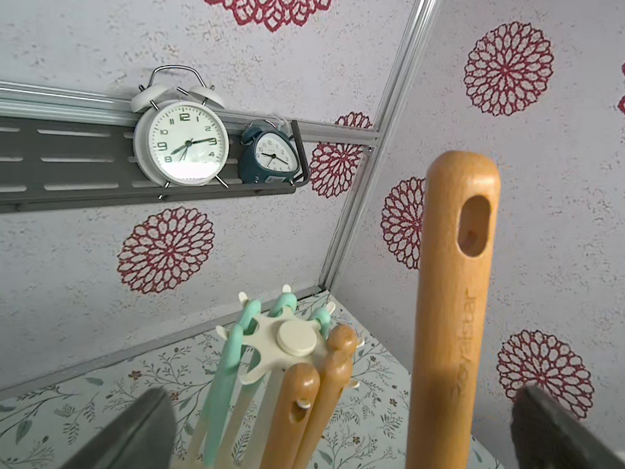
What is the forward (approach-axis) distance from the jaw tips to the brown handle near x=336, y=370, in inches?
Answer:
3.8 in.
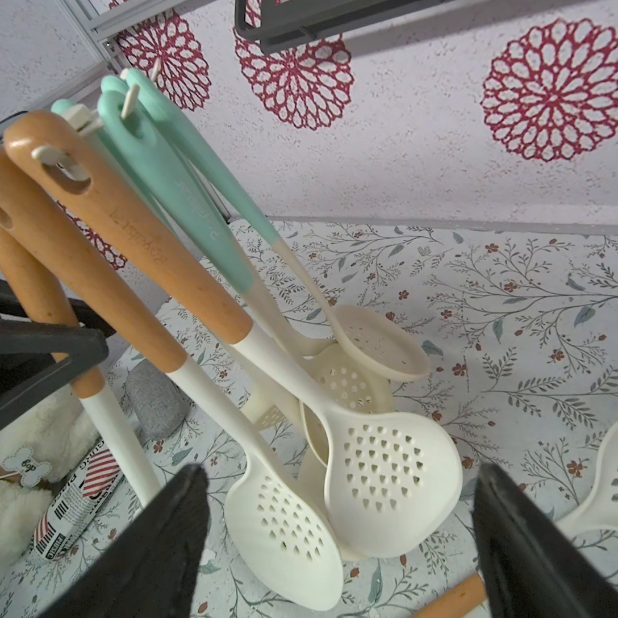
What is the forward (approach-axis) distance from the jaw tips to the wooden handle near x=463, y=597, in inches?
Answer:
4.3 in.
